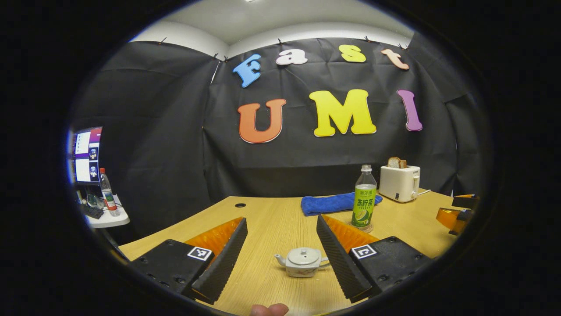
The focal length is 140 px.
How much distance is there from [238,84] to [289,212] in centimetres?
103.4

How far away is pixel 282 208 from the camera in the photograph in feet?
1.912

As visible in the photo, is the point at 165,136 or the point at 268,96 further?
the point at 268,96

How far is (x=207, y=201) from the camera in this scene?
83.0 centimetres

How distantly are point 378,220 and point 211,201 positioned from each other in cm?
96.1

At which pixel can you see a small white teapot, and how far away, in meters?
(302, 262), 0.157 meters

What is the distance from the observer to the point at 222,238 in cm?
9.4

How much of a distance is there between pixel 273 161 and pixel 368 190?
54.1 cm

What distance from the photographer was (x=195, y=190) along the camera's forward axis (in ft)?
2.537

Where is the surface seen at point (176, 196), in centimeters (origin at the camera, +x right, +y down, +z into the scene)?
(-62.7, 24.3, 65.0)

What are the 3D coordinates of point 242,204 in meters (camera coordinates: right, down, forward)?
(-0.187, 0.244, 0.640)

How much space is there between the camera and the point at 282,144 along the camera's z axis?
757mm

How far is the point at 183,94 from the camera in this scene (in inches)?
27.64

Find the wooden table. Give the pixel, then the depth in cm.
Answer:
[271, 219], 47.0 cm

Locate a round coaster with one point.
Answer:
[369,228]

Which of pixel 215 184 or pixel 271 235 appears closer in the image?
pixel 271 235

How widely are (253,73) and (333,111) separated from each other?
688 mm

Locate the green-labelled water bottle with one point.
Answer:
[363, 204]

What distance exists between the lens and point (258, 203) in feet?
2.143

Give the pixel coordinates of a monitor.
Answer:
[87,153]

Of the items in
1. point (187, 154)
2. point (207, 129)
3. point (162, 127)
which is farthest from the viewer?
point (207, 129)

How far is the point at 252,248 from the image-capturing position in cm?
28.5
